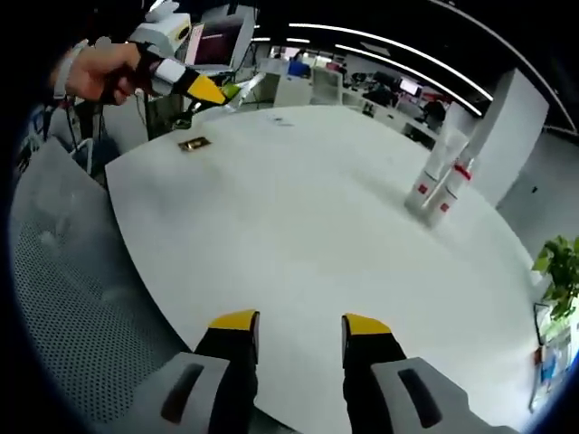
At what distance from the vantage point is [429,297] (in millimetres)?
203

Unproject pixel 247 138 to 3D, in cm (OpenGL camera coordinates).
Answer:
(-11.4, 18.7, -36.7)

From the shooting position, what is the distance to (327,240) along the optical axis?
230mm

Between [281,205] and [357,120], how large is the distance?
728mm

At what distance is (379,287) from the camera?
0.656 feet

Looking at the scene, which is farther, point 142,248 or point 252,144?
point 252,144

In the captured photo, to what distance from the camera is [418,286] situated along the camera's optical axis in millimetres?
212

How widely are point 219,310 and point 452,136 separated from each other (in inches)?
16.45

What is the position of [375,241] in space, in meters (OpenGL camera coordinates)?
(0.102, -0.021, -0.248)

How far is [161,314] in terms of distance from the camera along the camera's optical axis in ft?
0.412

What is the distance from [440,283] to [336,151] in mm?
350

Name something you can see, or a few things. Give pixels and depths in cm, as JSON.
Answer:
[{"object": "large white table", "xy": [298, 208], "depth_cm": 25.6}]

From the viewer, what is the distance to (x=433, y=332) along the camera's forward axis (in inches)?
6.60

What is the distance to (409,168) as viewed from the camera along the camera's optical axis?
499mm

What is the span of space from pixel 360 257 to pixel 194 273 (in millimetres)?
187

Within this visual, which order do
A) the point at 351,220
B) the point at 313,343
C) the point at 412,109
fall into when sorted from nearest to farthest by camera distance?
1. the point at 313,343
2. the point at 351,220
3. the point at 412,109

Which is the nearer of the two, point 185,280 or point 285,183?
point 185,280

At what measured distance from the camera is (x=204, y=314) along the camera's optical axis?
13.9 cm
